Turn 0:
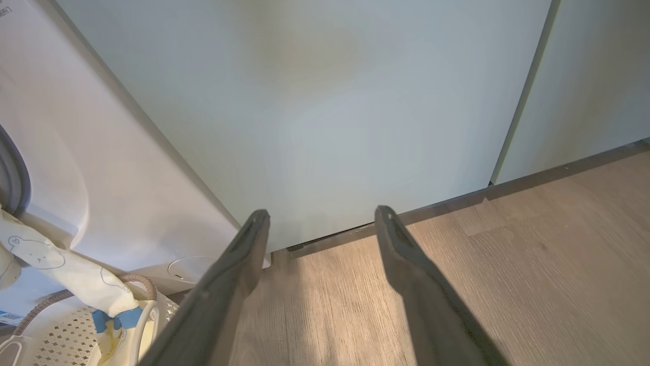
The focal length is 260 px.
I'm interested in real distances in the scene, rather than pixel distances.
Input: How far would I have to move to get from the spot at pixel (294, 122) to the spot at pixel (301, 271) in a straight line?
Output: About 34.0 cm.
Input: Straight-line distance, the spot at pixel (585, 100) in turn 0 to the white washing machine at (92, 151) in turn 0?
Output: It's about 62.2 cm.
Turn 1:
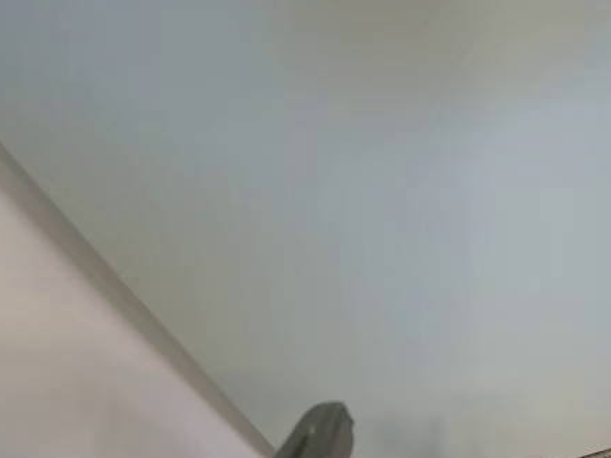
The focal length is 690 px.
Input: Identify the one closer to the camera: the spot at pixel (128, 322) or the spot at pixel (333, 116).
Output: The spot at pixel (333, 116) is nearer.
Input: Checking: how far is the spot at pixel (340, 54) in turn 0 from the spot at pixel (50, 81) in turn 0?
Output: It comes to 24.9 cm.
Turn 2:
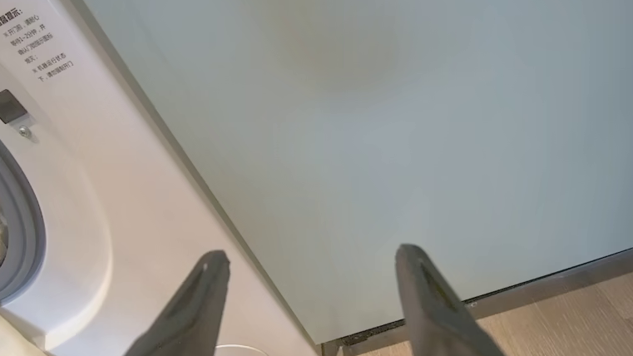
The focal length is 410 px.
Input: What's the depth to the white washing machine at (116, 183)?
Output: Looks like 34.4 cm.
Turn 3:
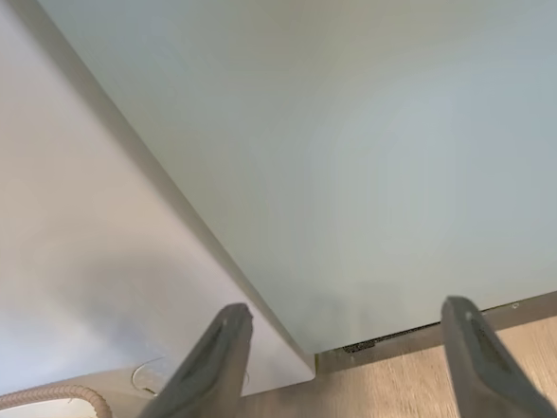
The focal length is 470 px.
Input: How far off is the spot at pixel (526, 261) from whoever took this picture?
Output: 34.4 cm or so.
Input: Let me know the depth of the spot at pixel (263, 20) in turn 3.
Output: 22.1 cm.
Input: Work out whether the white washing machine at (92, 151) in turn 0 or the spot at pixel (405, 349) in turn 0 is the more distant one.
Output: The spot at pixel (405, 349) in turn 0, it's more distant.
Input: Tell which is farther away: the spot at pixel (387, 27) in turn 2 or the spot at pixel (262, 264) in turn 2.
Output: I'd go with the spot at pixel (262, 264) in turn 2.
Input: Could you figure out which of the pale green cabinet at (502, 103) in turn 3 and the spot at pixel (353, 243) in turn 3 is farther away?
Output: The spot at pixel (353, 243) in turn 3, I'd say.
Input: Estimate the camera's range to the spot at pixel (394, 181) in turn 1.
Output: That's 26.5 cm.
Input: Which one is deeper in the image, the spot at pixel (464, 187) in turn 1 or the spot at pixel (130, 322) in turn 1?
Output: My answer is the spot at pixel (130, 322) in turn 1.
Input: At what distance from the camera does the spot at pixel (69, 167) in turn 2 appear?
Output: Approximately 34.8 cm.
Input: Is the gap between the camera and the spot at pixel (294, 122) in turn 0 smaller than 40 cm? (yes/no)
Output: yes
